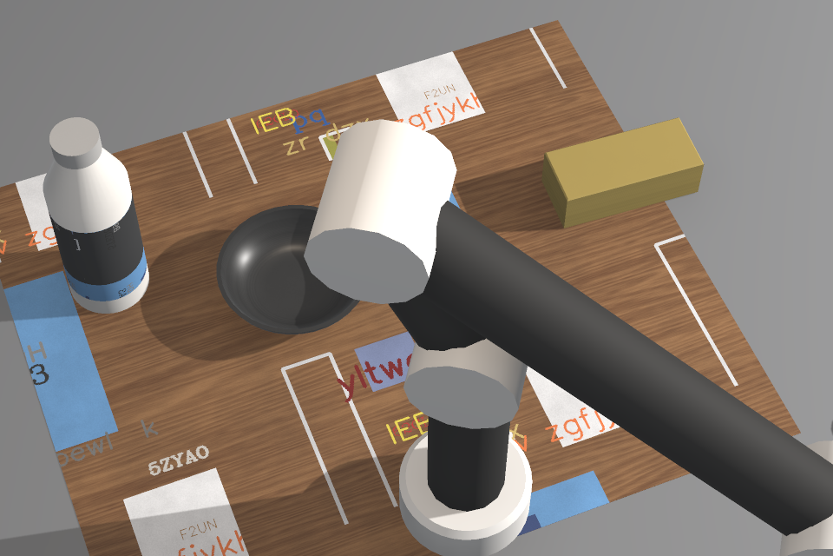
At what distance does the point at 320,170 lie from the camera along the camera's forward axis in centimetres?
126.8

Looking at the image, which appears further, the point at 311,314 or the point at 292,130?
the point at 292,130

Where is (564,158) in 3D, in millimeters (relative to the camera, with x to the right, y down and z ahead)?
(101, -82, 1232)

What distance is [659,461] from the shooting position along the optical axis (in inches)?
44.83

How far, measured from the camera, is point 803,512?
960 millimetres

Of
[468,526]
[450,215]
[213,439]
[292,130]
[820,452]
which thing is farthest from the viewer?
[292,130]

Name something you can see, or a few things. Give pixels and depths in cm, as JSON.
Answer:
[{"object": "block", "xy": [621, 172], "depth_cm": 122.6}]

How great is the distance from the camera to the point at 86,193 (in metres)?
1.102

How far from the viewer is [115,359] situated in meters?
1.180

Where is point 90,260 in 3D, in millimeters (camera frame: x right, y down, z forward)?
(-208, -11, 1148)

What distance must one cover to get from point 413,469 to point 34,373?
265 mm

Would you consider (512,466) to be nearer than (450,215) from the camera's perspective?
No

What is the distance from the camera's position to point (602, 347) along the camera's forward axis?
35.75 inches

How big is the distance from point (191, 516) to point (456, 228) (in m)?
0.334

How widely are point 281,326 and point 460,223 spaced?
0.328 m

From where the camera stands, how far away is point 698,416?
93.0 cm

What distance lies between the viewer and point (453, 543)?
1.079 metres

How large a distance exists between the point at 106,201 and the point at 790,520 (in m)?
0.455
